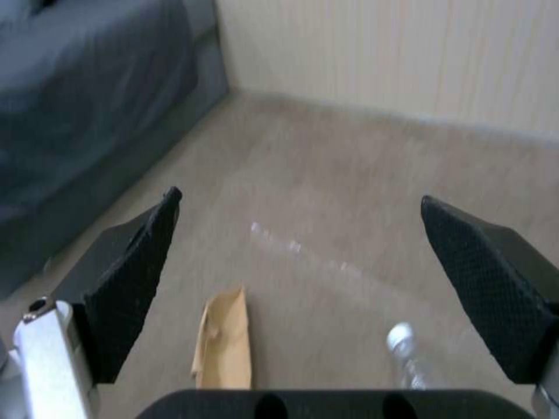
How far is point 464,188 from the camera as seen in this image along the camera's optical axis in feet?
1.806

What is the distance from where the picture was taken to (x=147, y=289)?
95mm

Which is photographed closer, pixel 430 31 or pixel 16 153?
pixel 16 153

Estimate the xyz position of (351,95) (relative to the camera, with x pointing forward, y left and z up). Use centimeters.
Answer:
(78.7, -19.5, 24.0)

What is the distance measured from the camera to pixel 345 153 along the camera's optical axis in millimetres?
689

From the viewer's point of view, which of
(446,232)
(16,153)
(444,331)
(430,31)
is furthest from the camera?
(430,31)

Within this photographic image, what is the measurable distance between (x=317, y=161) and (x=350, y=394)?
2.148 feet

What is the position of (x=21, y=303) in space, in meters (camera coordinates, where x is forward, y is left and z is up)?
(0.596, 0.547, -0.147)

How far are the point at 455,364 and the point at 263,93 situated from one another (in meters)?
0.793

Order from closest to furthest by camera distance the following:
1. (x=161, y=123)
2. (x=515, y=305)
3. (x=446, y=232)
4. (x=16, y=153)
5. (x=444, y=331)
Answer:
(x=515, y=305) < (x=446, y=232) < (x=444, y=331) < (x=16, y=153) < (x=161, y=123)

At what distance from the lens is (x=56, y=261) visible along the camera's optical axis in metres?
0.649

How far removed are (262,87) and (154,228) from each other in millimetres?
906

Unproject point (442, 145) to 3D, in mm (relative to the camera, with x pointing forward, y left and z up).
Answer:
(639, -364, 110)

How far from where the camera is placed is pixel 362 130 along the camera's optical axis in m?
0.729

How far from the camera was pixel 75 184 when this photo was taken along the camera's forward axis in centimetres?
62.0

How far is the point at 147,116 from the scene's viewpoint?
28.75 inches

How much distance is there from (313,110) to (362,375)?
1.958 feet

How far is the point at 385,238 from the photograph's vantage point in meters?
0.514

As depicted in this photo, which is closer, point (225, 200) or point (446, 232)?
point (446, 232)

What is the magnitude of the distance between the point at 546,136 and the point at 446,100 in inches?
7.61

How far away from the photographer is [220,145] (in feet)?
2.657

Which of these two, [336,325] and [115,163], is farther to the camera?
[115,163]

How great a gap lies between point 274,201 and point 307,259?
15.2 cm
